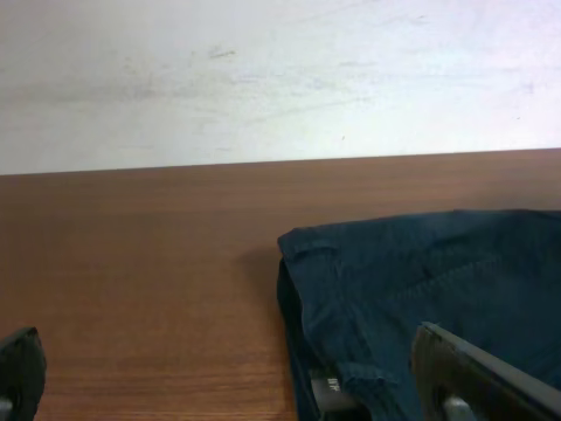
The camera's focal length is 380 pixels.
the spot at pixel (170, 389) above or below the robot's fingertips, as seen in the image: below
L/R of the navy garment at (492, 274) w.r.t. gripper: right
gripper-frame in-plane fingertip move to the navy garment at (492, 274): right: 9.5 inches, down: 5.2 inches
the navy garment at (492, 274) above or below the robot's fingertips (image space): above
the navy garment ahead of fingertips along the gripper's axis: 8.5 inches
